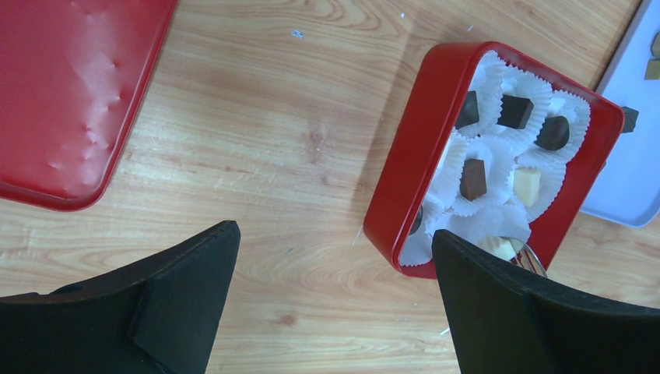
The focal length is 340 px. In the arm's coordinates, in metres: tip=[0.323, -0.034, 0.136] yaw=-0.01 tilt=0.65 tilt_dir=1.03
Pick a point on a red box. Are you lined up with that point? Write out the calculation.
Red box: at (452, 58)
Going straight down, the gripper lands at: (279, 165)
Error right in the image ~ 0.119 m
Error up in the image ~ 0.079 m
Image right, in the arm's axes = (cos(yaw), sin(yaw)) = (cos(-0.01), sin(-0.01)) = (1.000, -0.010)
Image up, in the arm's axes = (-sin(yaw), cos(yaw)) = (0.010, 1.000)
Move = error right * image right + error up * image up = 0.119 * (1.000, -0.010) + 0.079 * (0.010, 1.000) = (0.120, 0.078) m
Goal = tip + move = (0.323, -0.034) + (0.120, 0.078) = (0.443, 0.044) m
Length of the move = sqrt(0.120**2 + 0.078**2) = 0.143 m
Lined up (within 0.02 m)? 0.143 >= 0.02, so no
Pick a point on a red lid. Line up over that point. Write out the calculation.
Red lid: at (81, 46)
Going straight down, the gripper lands at: (279, 165)
Error right in the image ~ -0.114 m
Error up in the image ~ 0.081 m
Image right, in the arm's axes = (cos(yaw), sin(yaw)) = (cos(-0.01), sin(-0.01)) = (1.000, -0.010)
Image up, in the arm's axes = (-sin(yaw), cos(yaw)) = (0.010, 1.000)
Move = error right * image right + error up * image up = -0.114 * (1.000, -0.010) + 0.081 * (0.010, 1.000) = (-0.113, 0.082) m
Goal = tip + move = (0.323, -0.034) + (-0.113, 0.082) = (0.210, 0.048) m
Length of the move = sqrt((-0.113)**2 + 0.082**2) = 0.140 m
Lined up to begin with (within 0.02 m)? 0.140 >= 0.02, so no
